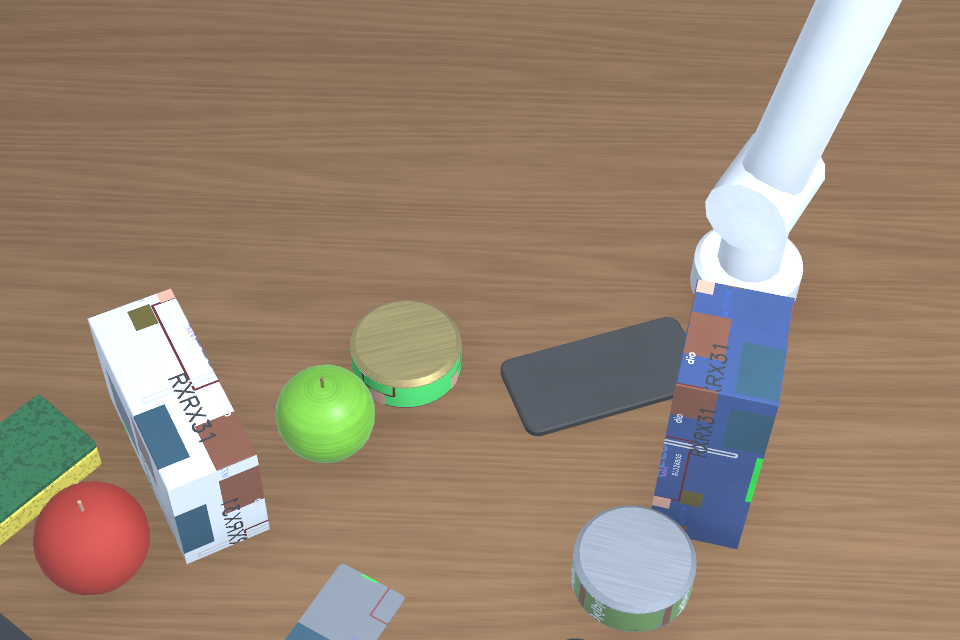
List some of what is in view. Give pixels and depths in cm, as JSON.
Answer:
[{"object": "box", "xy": [722, 409], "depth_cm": 96.5}]

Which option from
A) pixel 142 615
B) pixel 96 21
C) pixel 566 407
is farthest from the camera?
pixel 96 21

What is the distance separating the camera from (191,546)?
3.465ft

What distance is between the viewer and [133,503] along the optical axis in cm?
103.6

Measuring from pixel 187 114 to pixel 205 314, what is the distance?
0.771 ft

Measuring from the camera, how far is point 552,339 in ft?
3.949

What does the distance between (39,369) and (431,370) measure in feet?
1.011

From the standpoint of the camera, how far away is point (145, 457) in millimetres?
1062

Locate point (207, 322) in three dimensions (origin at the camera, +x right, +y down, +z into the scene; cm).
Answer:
(-21.7, 0.2, 120.9)

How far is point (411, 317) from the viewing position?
117.0 centimetres

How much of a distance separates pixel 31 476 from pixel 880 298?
26.68 inches

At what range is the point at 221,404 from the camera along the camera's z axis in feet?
3.410

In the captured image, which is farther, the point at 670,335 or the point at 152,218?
the point at 152,218

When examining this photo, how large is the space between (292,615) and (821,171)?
512 mm

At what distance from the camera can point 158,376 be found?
3.457 ft

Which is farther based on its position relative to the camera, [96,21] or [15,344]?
[96,21]

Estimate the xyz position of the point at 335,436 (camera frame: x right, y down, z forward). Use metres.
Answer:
(-0.103, 0.083, 1.082)

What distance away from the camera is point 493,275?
4.085ft
